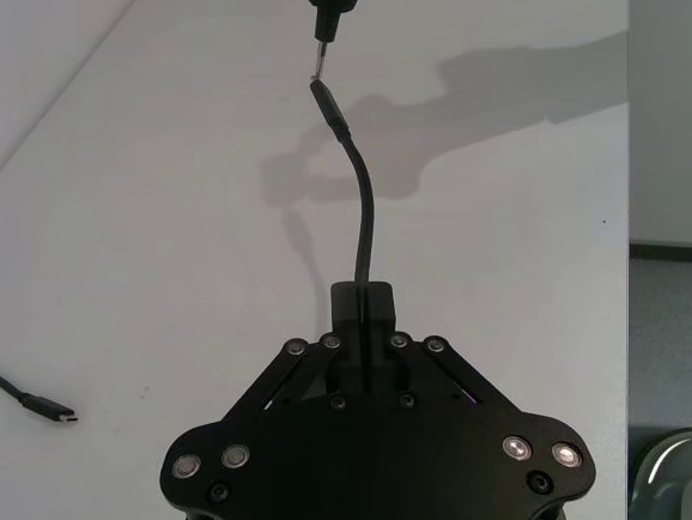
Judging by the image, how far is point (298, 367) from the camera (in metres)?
0.148

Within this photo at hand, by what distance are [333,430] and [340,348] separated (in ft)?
0.139

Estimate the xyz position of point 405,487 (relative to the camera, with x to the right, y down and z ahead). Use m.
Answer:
(0.013, 0.049, 0.100)

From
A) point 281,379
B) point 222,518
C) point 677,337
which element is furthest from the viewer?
point 677,337

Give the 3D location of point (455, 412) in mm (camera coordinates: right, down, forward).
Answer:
(27, 38, 117)

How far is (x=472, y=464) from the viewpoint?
104 mm

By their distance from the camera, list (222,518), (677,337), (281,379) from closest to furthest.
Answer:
(222,518) < (281,379) < (677,337)

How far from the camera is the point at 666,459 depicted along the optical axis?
2.462 feet

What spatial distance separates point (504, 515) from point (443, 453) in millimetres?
18

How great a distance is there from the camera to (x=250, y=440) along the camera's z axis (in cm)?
11.2

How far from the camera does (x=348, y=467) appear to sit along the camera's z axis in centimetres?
10.5

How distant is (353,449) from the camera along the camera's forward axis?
0.356 feet

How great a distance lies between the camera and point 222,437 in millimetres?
114

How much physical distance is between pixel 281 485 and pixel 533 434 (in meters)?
0.060

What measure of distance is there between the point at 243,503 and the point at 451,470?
0.150 ft

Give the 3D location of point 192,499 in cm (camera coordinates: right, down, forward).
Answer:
(-3.3, 5.1, 9.9)

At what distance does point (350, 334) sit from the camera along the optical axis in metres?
0.157

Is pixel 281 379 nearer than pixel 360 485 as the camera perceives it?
No

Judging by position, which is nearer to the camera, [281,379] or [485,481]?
[485,481]

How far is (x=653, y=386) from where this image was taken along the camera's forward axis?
838 mm

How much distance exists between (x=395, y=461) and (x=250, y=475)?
0.033 m

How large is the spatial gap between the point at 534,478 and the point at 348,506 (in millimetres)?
42
